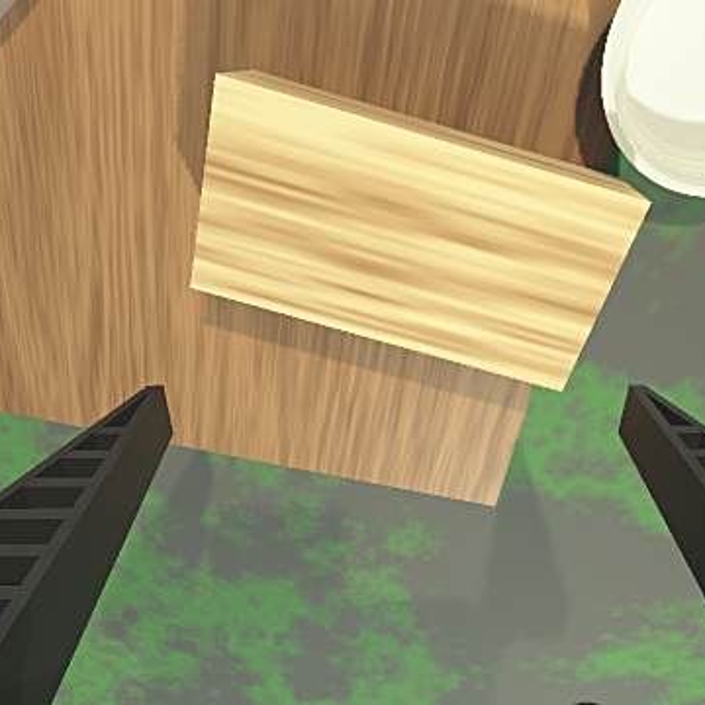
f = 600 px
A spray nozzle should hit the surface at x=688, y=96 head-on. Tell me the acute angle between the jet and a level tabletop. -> around 90 deg
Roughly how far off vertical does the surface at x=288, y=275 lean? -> around 90 deg
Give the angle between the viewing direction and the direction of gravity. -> around 28 deg
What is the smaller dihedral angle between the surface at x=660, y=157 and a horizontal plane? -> around 61 deg
